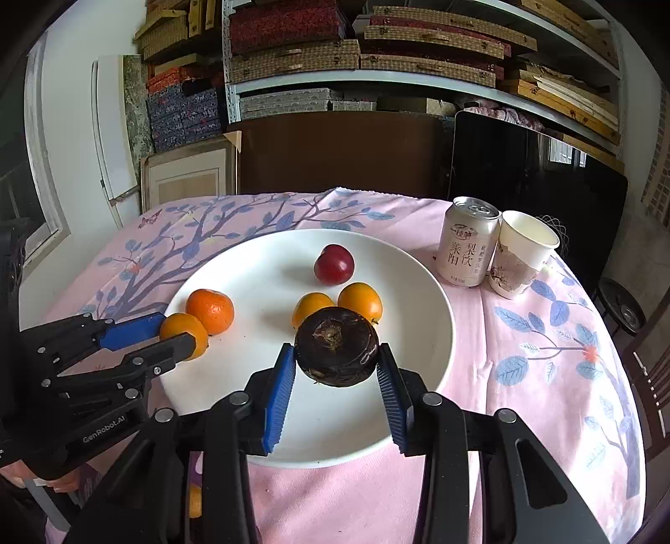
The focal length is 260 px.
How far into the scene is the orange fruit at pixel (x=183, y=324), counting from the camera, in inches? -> 6.3 inches from the camera.
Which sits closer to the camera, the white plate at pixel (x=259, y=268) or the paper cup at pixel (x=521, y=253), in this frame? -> It's the paper cup.
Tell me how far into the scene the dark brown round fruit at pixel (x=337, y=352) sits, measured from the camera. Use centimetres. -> Approximately 10.9 centimetres.
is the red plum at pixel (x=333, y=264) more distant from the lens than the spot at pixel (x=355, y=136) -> No
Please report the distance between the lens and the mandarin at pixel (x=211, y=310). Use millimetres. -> It's 196 millimetres away.
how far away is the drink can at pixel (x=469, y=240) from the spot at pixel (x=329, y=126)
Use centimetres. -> Roughly 85.7 centimetres in a straight line.
